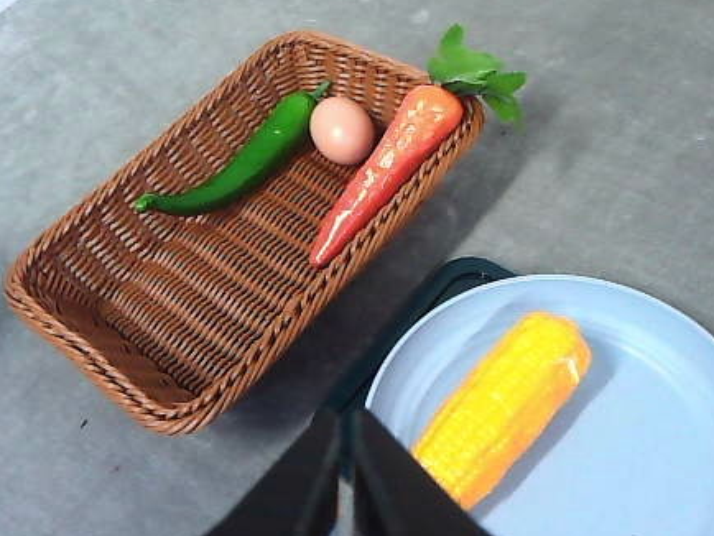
> What's the distance to the plate seen at x=691, y=518 from the camera position?
~0.360m.
> Could you tell me how far apart the surface at x=400, y=421 and the plate seen at x=691, y=518 really are?
~0.147m.
> Work out how far the surface at x=203, y=45 is from the camera's viewpoint.
~0.683m.
> In this image, which is closer: the surface at x=686, y=303 or the surface at x=255, y=178?
The surface at x=686, y=303.
